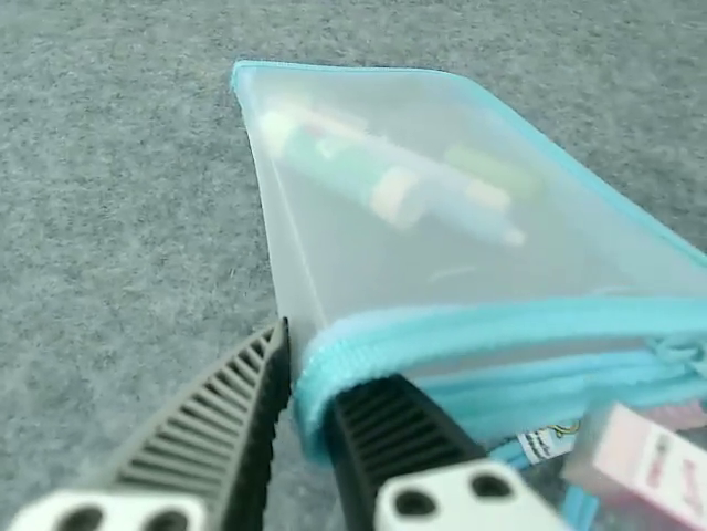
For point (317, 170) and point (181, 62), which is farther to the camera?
point (181, 62)

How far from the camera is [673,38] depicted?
32.9 cm

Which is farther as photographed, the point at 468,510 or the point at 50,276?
the point at 50,276

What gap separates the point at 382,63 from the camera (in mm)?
294

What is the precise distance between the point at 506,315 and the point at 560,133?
20.8 cm

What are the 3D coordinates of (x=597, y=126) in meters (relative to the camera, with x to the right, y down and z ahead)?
(0.139, -0.080, 0.285)

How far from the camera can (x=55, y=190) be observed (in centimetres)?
23.4

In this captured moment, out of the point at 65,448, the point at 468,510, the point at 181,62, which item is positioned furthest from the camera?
the point at 181,62

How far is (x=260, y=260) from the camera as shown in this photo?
22.6cm

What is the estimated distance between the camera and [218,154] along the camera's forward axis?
252 millimetres

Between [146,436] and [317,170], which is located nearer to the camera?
[146,436]

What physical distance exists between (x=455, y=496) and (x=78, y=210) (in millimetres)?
220

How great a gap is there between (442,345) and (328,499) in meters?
0.106

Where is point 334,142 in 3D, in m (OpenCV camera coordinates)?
(-0.009, -0.060, 0.239)

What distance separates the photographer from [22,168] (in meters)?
0.239

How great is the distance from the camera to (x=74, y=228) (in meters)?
0.226

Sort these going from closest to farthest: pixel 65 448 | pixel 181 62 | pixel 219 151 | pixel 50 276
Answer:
pixel 65 448
pixel 50 276
pixel 219 151
pixel 181 62

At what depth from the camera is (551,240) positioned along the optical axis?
0.756 ft

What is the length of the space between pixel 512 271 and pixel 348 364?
13.8 centimetres

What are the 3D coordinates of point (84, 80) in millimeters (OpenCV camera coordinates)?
(-143, -100, 267)

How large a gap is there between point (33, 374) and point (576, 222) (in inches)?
9.64

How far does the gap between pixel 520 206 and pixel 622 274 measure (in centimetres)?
5.4

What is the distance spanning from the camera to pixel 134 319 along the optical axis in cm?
20.8
